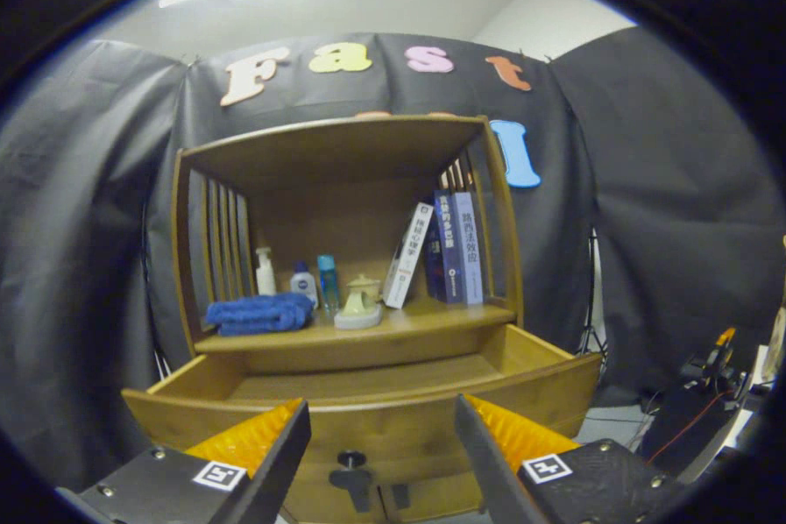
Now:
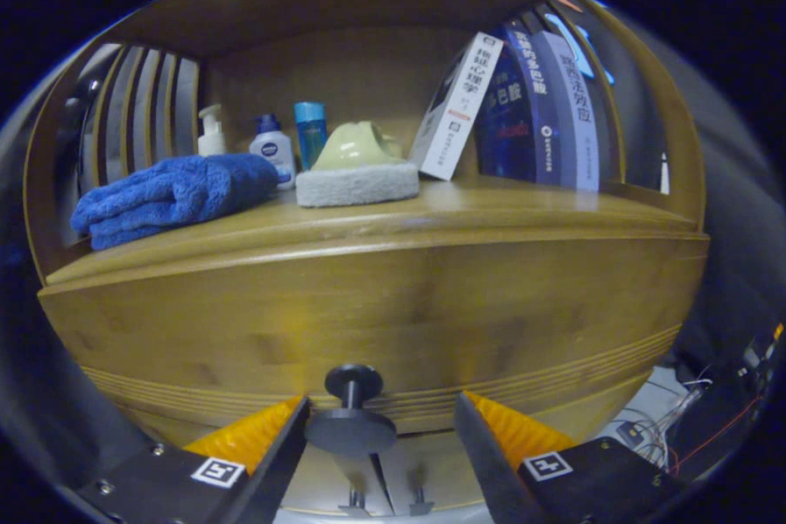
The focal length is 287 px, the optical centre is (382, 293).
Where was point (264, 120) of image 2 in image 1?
[298, 264]
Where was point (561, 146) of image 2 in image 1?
[460, 279]
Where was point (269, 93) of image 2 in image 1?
[296, 235]
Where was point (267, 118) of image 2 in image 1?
[300, 263]
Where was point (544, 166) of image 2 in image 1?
[451, 293]
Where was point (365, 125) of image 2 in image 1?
[359, 296]
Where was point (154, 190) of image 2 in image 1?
[271, 315]
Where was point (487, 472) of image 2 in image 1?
on the gripper
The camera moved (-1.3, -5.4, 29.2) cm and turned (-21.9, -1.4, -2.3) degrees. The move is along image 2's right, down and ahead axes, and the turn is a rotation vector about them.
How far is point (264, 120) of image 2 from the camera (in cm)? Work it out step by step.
Match in image 1: (298, 264)
Lens distortion: too large to triangulate
Depth ≈ 30.2 cm
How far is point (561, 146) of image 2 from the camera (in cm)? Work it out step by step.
Match in image 1: (460, 279)
Lens distortion: too large to triangulate
Depth ≈ 22.4 cm
